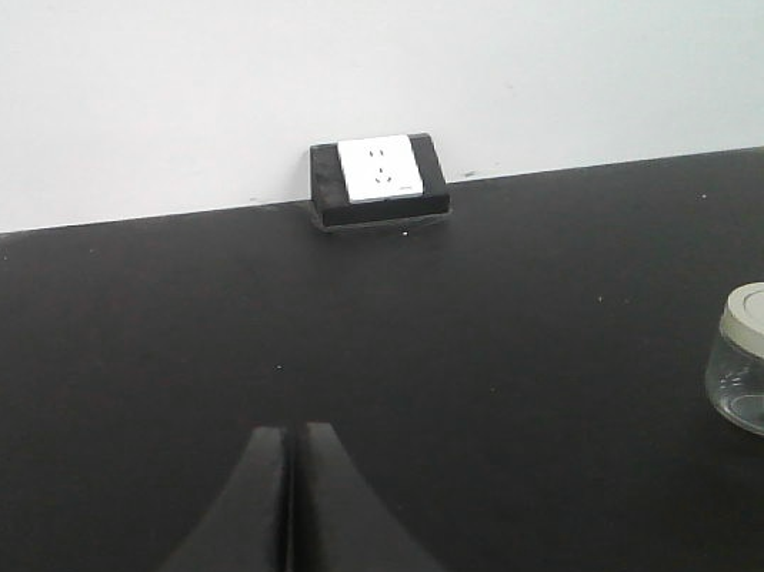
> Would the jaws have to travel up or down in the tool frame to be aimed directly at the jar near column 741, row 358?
Down
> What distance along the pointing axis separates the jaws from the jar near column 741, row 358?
291 millimeters
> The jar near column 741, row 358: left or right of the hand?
Right
